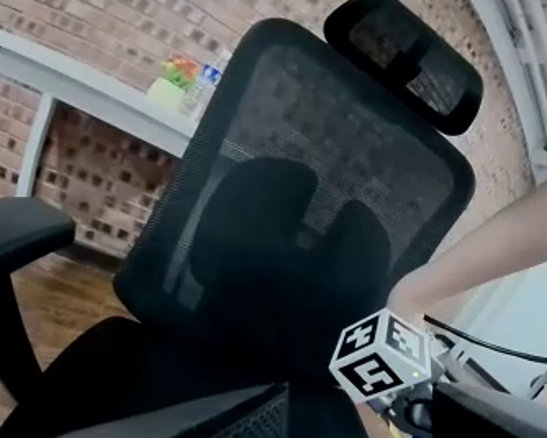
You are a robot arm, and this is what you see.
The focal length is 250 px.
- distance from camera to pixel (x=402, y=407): 20.5 cm
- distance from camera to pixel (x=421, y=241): 40.5 cm
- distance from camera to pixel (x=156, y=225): 36.4 cm
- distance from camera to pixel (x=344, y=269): 39.1 cm
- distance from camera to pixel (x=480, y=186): 163.9 cm
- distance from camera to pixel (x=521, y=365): 140.0 cm
